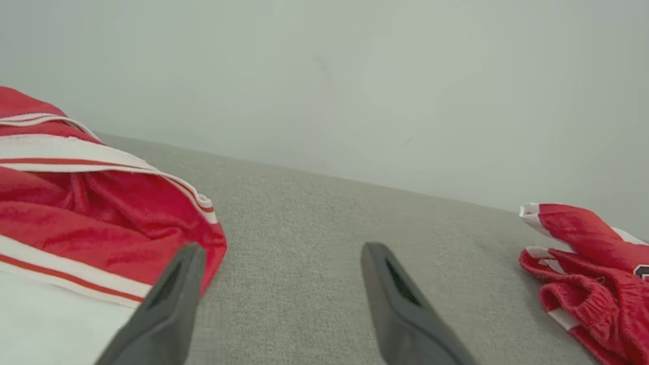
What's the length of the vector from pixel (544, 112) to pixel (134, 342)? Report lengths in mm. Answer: 754
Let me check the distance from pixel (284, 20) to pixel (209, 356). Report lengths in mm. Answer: 477
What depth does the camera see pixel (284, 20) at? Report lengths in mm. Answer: 546
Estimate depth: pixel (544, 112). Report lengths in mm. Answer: 694
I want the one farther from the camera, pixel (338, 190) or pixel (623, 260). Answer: pixel (338, 190)
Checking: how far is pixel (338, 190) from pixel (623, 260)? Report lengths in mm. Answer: 226
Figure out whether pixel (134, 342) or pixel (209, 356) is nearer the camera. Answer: pixel (134, 342)
